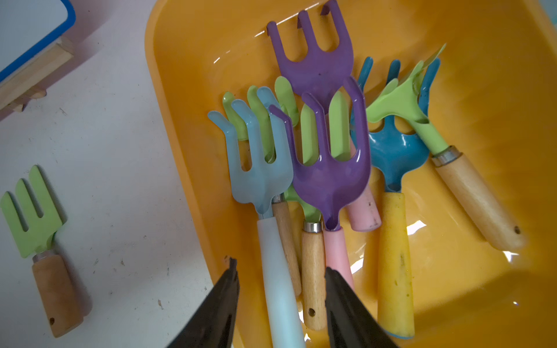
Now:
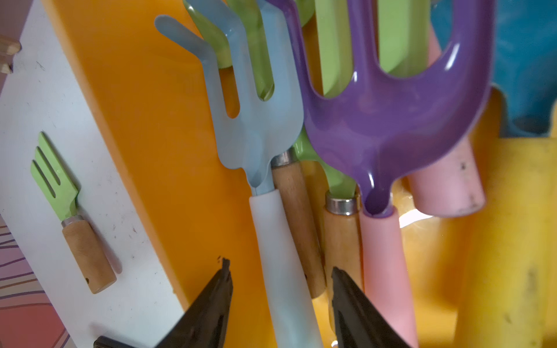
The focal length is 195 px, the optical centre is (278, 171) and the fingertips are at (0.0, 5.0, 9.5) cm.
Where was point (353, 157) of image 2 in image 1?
[320, 197]
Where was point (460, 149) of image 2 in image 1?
[368, 196]
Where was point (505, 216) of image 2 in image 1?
[389, 229]
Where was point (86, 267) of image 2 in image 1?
[54, 305]
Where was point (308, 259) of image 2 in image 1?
[291, 267]
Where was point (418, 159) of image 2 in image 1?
[350, 200]
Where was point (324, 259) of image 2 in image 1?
[301, 266]
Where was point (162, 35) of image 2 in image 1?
[209, 120]
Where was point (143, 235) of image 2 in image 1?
[132, 267]
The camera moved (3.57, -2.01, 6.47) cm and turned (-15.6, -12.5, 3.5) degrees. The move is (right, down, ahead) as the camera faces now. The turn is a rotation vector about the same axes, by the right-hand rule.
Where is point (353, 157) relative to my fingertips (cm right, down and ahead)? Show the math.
Match in image 1: (320, 197)
Lens distortion: small, but non-square pixels can throw off triangulation
Depth by eye ≈ 8.9 cm
Right of the camera = (x - centre x) × depth / focal length = (353 - 278) × 8.9 / 195 = 3.4 cm
Down from the camera = (y - centre y) × depth / focal length = (157 - 171) × 8.9 / 195 = -0.6 cm
Offset = (right, down, depth) - fingertips = (3.4, -0.6, 8.9) - (0.0, 5.0, 9.5) = (3.4, -5.6, -0.6) cm
Between the fingers? no
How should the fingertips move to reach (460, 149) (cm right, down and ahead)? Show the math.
Match in image 1: (368, 196)
Lens distortion: small
Without the rotation = (368, 196) rotated by (15.6, 12.5, -3.5) degrees = (427, 134)
Disparity in x = 427 - 460 = -33 px
Pixels from centre = 427 - 278 = 149 px
Depth = (focal length × move right - pixels from centre × move ahead) / disparity = (195 × 3.57 - 149 × 6.47) / (-33) = (696.15 - 964.03) / (-33) = -267.88 / (-33) = 8.1 cm
Right of the camera = (x - centre x) × depth / focal length = (460 - 278) × 8.1 / 195 = 7.6 cm
Down from the camera = (y - centre y) × depth / focal length = (149 - 171) × 8.1 / 195 = -0.9 cm
Offset = (right, down, depth) - fingertips = (7.6, -0.9, 8.1) - (0.0, 5.0, 9.5) = (7.6, -5.9, -1.4) cm
Between the fingers? no
